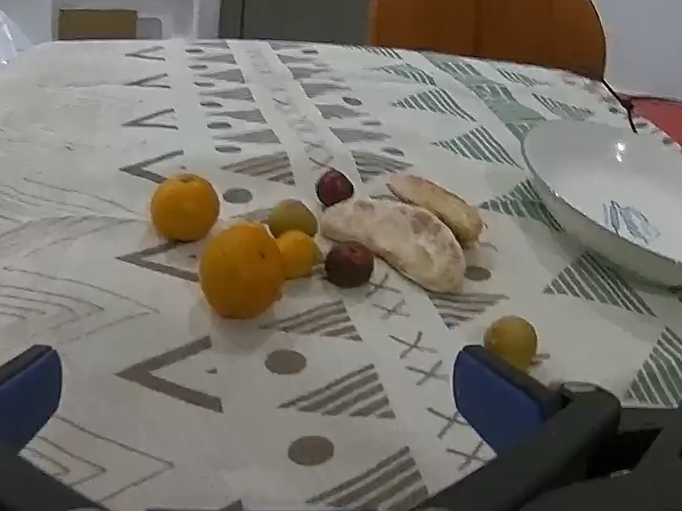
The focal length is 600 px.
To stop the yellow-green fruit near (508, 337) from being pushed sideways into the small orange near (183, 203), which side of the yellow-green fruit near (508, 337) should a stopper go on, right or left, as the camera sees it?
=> left
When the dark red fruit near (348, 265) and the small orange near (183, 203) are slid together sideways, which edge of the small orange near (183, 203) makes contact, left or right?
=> right
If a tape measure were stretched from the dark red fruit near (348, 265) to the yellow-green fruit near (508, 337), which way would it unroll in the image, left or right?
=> right
